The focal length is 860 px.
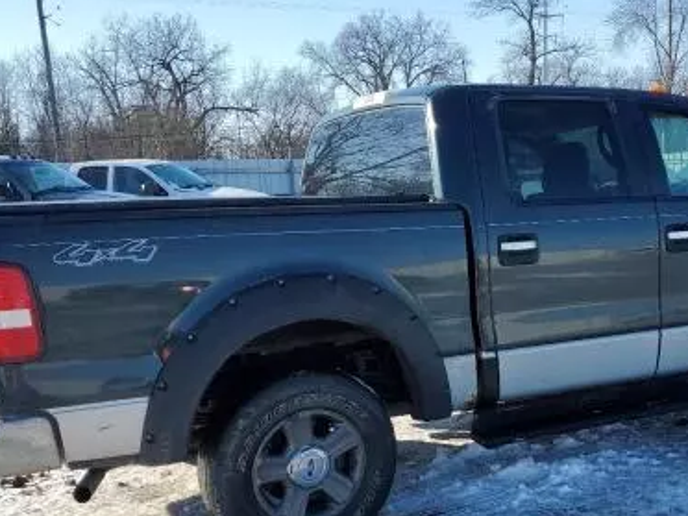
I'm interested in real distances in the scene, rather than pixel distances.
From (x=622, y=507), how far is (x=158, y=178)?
47.0ft

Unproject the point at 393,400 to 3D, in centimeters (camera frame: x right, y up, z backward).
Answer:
(23, -68, -403)

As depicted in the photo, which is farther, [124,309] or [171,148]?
[171,148]

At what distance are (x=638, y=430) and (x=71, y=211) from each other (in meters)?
3.47

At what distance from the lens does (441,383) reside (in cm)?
376

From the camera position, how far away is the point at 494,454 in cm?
468

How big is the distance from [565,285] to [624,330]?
0.46m

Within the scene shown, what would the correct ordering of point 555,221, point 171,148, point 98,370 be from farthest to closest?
point 171,148 → point 555,221 → point 98,370

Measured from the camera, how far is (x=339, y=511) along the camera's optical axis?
3.64 m

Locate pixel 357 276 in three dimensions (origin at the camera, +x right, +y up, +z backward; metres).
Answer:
(0.06, -0.08, -3.56)

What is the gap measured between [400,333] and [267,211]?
0.75 metres

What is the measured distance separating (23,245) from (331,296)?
1139 mm

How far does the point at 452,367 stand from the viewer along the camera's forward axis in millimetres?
3809

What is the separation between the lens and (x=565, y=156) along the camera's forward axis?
13.9 feet

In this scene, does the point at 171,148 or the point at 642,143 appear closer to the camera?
the point at 642,143

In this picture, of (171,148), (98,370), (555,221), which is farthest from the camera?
(171,148)

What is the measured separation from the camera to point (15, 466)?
3.20 metres

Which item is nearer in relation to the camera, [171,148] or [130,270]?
[130,270]

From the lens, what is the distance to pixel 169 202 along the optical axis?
3.40 meters

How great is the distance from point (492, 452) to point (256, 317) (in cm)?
197

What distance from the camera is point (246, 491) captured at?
3.47 meters

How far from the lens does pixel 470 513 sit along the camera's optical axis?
3955 millimetres

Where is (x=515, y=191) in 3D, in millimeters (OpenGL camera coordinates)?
(802, 313, -3994)
